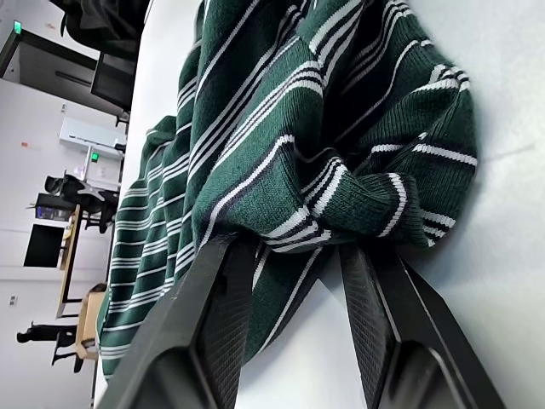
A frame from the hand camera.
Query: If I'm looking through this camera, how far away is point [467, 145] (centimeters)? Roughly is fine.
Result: ~7 centimeters.
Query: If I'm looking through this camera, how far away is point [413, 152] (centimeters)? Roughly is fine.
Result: ~7 centimeters.
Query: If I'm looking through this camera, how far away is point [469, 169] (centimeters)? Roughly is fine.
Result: ~7 centimeters.
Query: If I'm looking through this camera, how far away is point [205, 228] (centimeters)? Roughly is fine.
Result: ~9 centimeters.
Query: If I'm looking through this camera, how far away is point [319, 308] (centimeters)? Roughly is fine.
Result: ~11 centimeters.
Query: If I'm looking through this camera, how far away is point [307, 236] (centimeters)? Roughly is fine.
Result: ~7 centimeters.
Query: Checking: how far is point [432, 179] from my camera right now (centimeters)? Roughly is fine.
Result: ~7 centimeters.
